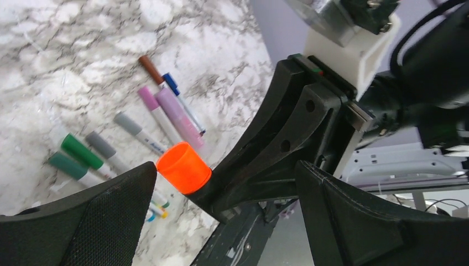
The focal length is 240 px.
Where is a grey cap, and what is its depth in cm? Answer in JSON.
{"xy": [97, 141], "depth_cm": 24.4}
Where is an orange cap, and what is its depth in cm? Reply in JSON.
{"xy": [181, 166], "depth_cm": 15.2}
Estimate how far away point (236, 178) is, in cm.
18.3
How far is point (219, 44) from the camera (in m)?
0.491
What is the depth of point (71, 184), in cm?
22.2
